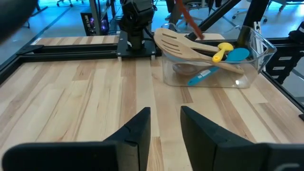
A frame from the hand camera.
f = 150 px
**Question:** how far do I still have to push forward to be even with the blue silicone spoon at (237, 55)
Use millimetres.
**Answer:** ~332 millimetres

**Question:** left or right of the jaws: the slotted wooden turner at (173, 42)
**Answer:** Right

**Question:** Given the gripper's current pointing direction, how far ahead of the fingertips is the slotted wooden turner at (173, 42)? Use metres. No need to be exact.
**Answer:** ~0.24 metres

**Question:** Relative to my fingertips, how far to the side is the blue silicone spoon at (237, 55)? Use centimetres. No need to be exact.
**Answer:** Right by 22 centimetres

